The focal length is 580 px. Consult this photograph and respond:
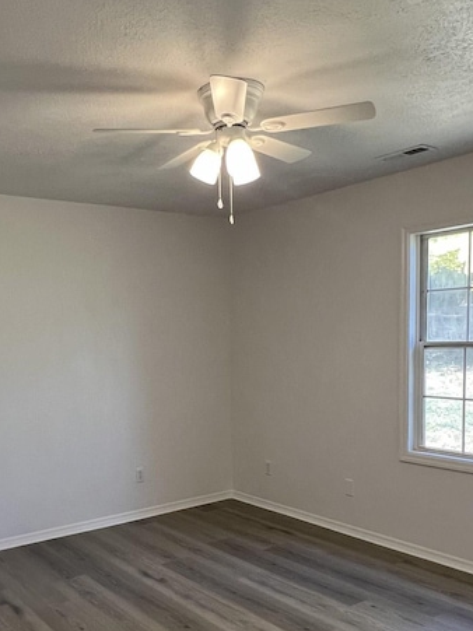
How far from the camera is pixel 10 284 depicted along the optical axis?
418 cm

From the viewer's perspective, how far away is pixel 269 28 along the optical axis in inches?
86.1

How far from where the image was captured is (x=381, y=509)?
4.29 metres

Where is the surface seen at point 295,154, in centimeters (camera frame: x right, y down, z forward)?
(25, -72, 289)

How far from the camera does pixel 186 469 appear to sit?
5.19m

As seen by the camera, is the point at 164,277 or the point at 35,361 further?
the point at 164,277

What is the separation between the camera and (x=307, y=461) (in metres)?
4.82

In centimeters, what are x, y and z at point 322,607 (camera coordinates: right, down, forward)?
(48, 167, 323)

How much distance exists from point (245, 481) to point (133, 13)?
425cm

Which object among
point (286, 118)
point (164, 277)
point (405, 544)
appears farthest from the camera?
point (164, 277)

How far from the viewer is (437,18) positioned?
7.40ft

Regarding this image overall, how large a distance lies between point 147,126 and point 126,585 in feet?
8.80

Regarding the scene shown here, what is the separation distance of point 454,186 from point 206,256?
2127 millimetres

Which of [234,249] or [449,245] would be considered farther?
[234,249]

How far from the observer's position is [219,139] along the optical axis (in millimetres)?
2592

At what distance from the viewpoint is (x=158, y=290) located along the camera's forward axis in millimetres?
5049

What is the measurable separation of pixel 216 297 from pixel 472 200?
2274 mm

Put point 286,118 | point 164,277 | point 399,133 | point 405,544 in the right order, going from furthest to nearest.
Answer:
point 164,277
point 405,544
point 399,133
point 286,118

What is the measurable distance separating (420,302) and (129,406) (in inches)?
92.9

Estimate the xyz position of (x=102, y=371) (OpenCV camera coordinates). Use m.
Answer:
(-1.10, 0.47, 4.66)

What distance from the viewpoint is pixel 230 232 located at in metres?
5.54

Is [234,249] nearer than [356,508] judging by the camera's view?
No

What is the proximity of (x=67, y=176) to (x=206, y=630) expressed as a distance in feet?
9.45
